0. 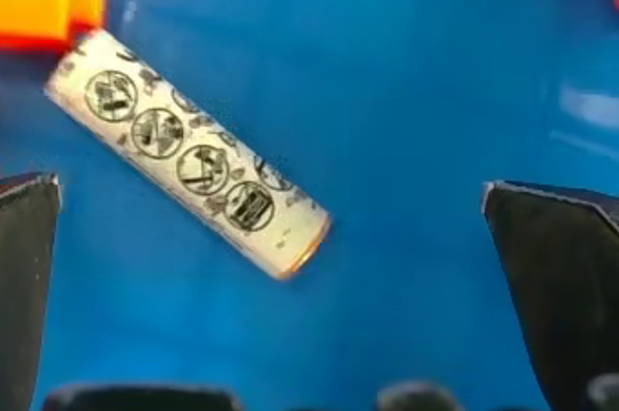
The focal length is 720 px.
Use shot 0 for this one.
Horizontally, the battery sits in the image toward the left.
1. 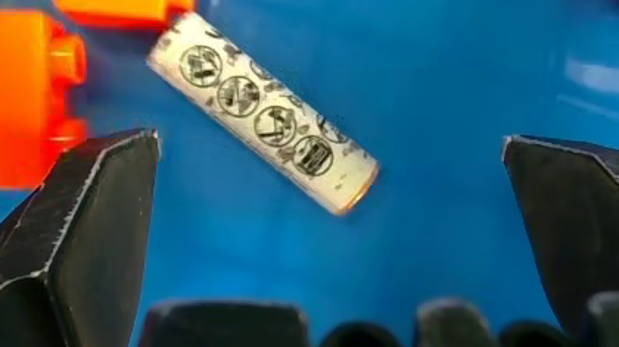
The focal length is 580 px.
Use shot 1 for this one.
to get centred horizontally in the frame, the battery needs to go right.
